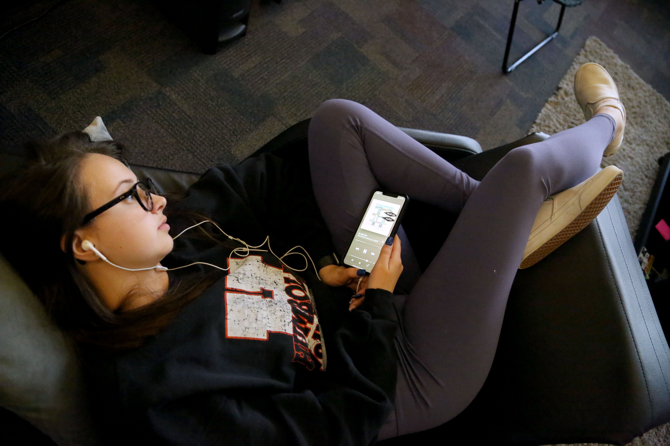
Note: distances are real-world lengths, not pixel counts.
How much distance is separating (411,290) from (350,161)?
344mm

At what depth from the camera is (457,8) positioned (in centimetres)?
212

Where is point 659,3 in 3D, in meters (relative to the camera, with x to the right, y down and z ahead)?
(1.85, -1.26, 2.46)

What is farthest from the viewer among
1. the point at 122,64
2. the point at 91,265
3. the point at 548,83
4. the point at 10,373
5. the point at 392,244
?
the point at 548,83

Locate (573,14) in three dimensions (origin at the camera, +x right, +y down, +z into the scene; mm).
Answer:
(1256, -1100, 2268)

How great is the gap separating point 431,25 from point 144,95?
4.35 feet

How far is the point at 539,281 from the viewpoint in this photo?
3.14ft

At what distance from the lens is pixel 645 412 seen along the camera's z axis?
29.6 inches

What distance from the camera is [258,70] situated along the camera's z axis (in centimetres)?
175

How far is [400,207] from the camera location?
1.06 metres

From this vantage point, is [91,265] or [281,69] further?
[281,69]

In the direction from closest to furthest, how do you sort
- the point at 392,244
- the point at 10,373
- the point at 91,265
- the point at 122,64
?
the point at 10,373 → the point at 91,265 → the point at 392,244 → the point at 122,64

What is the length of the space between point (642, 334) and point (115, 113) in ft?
5.51

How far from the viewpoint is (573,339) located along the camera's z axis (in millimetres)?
849

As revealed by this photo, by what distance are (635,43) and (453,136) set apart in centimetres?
174

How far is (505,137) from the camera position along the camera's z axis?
1.82 m

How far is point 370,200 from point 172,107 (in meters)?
0.97

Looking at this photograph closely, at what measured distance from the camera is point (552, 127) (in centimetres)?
183

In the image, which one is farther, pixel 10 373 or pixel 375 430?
pixel 375 430

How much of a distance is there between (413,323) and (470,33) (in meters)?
1.65

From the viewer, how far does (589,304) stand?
857 millimetres

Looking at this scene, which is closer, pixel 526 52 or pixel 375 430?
pixel 375 430

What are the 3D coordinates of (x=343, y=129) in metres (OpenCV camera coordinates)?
(0.02, -0.23, 1.05)
